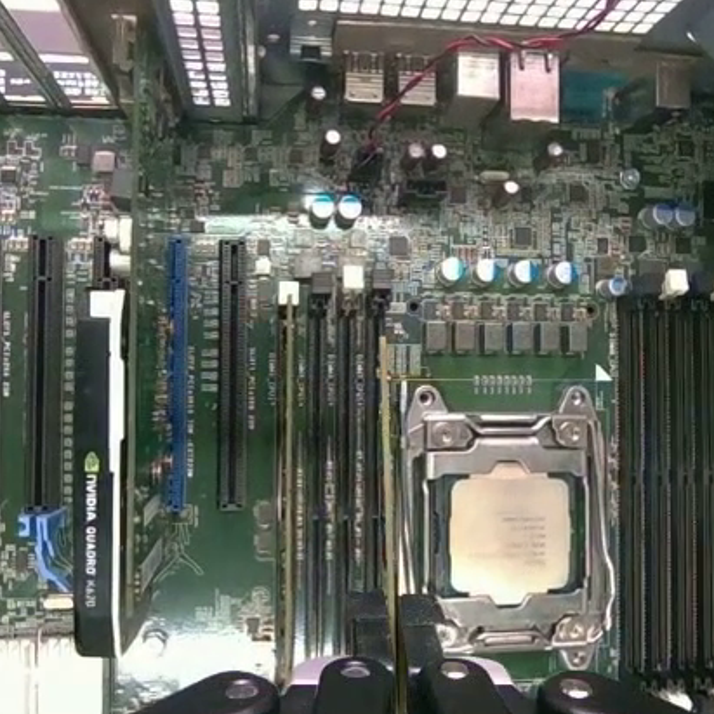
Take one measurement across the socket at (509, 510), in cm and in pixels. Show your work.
Actual size ≈ 8.2 cm
Endpoints: (509, 414), (509, 648)
Apparent size = 648 - 414 = 234 px
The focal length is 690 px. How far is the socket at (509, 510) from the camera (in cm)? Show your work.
Depth = focal length · actual size / apparent size = 690 · 8.2 / 234 = 24.2 cm
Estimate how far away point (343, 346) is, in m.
0.24
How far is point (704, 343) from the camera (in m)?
0.25
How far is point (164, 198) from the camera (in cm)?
19.7
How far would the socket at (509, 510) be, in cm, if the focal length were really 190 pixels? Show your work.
Depth = focal length · actual size / apparent size = 190 · 8.2 / 234 = 6.7 cm
